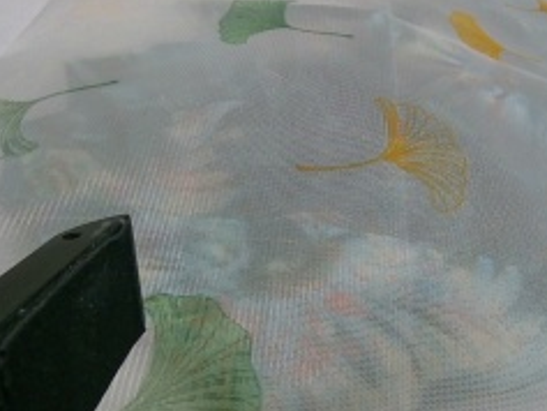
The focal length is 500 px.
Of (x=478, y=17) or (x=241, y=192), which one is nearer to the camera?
(x=241, y=192)

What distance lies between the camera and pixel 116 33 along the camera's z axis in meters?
0.233

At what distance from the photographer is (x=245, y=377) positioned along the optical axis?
0.131 m

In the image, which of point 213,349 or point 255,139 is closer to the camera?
point 213,349

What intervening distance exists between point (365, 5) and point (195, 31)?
9.2cm

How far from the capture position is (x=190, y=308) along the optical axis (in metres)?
0.142

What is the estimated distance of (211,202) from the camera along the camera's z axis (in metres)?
0.166

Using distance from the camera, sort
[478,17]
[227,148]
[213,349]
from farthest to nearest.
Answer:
1. [478,17]
2. [227,148]
3. [213,349]

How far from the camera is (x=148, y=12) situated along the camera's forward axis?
24.6 cm

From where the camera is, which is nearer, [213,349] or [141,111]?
[213,349]

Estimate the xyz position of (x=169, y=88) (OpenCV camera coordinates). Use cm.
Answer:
(-4.0, -4.5, 20.3)

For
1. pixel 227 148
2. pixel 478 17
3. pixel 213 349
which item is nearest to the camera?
pixel 213 349

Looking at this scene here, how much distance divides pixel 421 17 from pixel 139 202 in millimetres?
185

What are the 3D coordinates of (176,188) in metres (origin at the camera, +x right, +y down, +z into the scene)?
(-0.031, -0.006, 0.170)

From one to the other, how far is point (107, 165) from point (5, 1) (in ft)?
0.478

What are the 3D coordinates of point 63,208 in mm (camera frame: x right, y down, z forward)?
(-64, 1, 163)

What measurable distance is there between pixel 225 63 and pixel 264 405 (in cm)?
14.1

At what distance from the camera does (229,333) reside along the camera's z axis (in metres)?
0.138

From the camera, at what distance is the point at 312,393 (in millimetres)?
130

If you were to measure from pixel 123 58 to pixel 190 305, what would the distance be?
123mm

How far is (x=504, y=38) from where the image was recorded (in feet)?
0.919

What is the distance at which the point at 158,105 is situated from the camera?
0.197m
